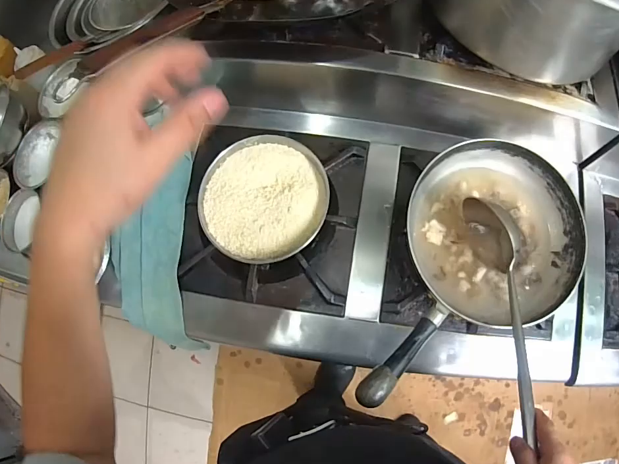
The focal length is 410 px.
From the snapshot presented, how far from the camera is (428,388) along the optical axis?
48.87 inches

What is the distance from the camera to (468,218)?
57.7 centimetres

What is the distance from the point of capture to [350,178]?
673 mm

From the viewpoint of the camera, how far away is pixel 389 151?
0.677 m

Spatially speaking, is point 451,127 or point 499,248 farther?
point 451,127

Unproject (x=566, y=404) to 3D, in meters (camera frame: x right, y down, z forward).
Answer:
(0.924, 0.628, 1.161)

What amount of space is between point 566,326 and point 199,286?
626mm

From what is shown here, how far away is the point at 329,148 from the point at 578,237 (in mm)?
437

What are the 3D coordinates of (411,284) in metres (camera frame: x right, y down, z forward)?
(0.158, 0.082, 0.616)

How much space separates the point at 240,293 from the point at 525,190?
493 millimetres

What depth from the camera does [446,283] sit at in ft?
1.912

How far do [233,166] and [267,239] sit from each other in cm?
13.2

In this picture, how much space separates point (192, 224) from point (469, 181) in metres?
0.460

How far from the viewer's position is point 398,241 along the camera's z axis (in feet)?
2.077

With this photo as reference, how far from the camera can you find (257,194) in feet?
2.066

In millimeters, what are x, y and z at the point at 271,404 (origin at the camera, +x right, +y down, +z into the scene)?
(-131, 552, 1222)

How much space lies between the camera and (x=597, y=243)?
61.2cm

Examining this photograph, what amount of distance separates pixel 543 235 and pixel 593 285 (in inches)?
6.16

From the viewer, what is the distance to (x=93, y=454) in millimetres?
259
